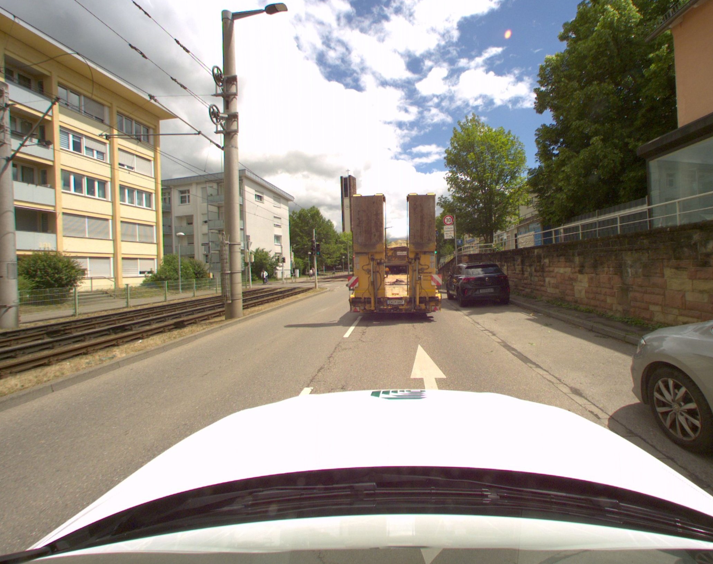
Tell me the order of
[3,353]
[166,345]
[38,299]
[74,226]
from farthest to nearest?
[74,226] → [38,299] → [3,353] → [166,345]

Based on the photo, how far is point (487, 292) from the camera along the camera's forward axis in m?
11.2

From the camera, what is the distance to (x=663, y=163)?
847 centimetres

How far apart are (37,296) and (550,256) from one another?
70.9 ft

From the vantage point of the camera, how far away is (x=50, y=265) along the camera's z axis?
675 inches

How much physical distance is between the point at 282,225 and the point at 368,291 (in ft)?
147

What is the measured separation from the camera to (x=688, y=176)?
26.8ft

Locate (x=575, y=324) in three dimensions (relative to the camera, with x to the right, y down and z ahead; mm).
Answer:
(5002, 955, 7169)

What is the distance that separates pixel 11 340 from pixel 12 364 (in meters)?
4.05

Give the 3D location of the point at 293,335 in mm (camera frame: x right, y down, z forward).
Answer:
(-1357, 1165, 7849)

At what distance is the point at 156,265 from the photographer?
29.2 m

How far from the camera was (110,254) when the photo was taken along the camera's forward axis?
25.4 meters

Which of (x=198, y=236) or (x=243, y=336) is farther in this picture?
(x=198, y=236)

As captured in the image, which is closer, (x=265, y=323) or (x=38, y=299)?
(x=265, y=323)

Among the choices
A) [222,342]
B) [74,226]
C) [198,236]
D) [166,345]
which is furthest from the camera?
[198,236]

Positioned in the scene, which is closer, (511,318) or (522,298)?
(511,318)

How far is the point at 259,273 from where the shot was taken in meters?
42.4

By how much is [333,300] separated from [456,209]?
37.9 feet

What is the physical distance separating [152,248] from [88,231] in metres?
5.07

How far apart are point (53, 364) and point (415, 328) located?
7187 millimetres

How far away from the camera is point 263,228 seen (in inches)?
1867

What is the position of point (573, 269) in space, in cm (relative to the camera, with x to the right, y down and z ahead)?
(597, -34, 857)

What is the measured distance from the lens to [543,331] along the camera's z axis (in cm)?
684
